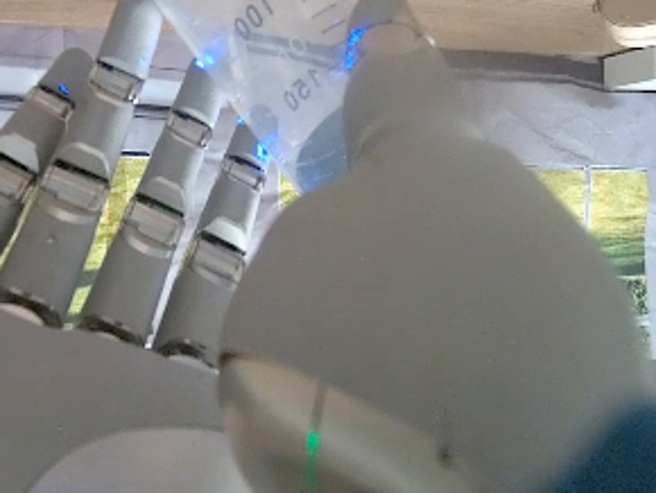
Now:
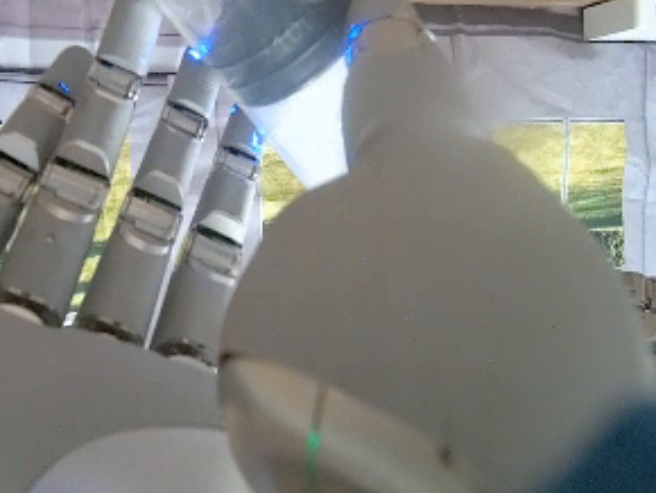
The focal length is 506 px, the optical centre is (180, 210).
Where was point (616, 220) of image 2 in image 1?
[638, 268]
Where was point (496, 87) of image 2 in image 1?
[516, 131]
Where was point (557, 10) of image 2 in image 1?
[577, 58]
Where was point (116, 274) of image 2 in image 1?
moved
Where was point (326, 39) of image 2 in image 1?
hidden
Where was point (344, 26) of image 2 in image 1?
hidden
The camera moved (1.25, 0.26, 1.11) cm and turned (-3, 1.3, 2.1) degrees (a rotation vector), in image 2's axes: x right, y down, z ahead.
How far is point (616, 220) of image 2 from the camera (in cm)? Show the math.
Same point in image 1: (638, 268)
Lens distortion: small
Without the rotation = (638, 268) rotated by (3, -1.3, -2.1) degrees = (617, 224)
Shift in y = 224 - 220 = 4 px, too small to triangulate
Depth ~ 71.4 cm
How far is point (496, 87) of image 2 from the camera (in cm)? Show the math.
Same point in image 1: (516, 131)
Lens distortion: small, but non-square pixels can throw off triangulation
Depth ~ 66.7 cm
